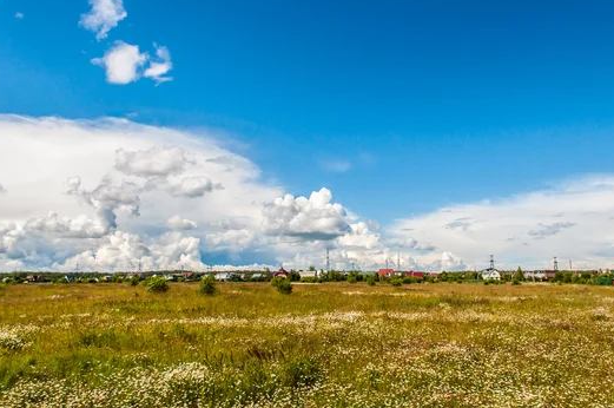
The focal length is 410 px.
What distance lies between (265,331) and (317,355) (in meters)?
4.82

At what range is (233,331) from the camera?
1591cm

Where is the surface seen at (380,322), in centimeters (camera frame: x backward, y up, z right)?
(-1773, -526, 324)

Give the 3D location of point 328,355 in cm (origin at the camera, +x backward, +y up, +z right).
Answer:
(-1122, -423, 60)

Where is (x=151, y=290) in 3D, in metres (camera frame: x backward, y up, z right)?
(-40.10, -8.52, -15.08)

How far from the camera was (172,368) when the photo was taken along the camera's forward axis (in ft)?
32.6

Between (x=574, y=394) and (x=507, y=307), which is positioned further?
(x=507, y=307)

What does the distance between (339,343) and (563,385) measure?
6435mm

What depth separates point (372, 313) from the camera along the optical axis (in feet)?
71.9

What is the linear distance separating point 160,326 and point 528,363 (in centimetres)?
1398

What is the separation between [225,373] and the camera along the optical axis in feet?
30.7

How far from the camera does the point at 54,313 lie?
2296 centimetres

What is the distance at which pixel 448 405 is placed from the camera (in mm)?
7056

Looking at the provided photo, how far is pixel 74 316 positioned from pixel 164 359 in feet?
42.1

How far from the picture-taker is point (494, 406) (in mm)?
6640

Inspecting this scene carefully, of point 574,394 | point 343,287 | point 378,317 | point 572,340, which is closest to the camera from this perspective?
point 574,394

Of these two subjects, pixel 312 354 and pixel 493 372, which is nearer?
pixel 493 372

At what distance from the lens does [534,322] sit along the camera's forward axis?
56.8 ft

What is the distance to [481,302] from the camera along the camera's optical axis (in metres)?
28.7

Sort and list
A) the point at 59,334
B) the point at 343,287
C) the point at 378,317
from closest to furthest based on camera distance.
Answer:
the point at 59,334 → the point at 378,317 → the point at 343,287

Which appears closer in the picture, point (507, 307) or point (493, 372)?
point (493, 372)

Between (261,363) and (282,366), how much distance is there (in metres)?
1.02

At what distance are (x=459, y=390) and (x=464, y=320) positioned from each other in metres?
11.8
